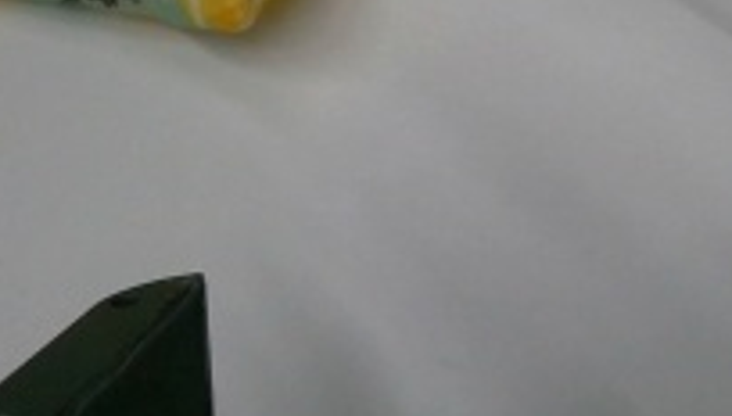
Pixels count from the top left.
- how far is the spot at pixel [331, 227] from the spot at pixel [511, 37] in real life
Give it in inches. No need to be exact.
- 2 inches
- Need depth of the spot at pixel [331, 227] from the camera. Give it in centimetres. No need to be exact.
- 15 centimetres
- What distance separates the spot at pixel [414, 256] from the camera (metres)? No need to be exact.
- 0.15 metres
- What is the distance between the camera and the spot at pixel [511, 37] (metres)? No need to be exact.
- 0.17 metres
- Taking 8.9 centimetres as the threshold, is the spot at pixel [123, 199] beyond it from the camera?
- yes
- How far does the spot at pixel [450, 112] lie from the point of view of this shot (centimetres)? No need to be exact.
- 16 centimetres
